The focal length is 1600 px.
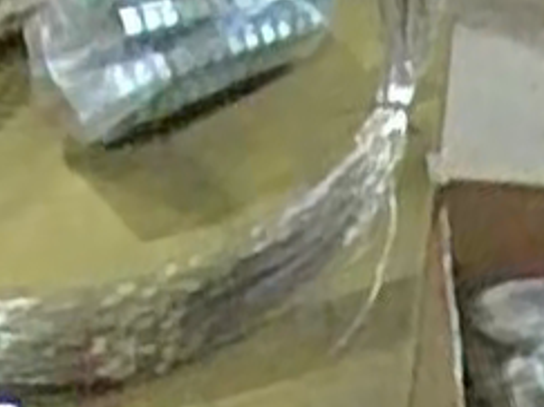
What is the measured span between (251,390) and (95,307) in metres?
0.059

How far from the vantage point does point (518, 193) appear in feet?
4.706

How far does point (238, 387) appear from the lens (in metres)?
0.529

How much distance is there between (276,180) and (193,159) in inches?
1.99

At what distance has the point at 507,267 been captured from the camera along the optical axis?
1382 millimetres

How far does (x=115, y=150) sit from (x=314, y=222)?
13.1 centimetres

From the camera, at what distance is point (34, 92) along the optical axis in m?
0.669

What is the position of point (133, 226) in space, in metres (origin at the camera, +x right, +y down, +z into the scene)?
(-0.052, 0.009, 0.602)

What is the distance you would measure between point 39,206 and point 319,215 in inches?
5.00

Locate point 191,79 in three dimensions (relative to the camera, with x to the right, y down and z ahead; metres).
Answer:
(-0.033, -0.050, 0.649)

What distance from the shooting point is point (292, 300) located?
54.6 centimetres

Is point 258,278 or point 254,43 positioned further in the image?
point 254,43

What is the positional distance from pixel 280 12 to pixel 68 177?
0.385 feet

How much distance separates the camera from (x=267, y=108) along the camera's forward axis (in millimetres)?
691

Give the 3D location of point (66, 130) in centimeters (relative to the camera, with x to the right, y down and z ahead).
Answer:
(-8.5, -3.0, 65.9)

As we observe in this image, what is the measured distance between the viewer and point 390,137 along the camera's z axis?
0.569 metres

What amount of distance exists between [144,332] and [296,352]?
60mm

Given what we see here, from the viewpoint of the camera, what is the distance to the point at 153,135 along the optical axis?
651 mm

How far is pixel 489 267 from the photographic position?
137.2 cm
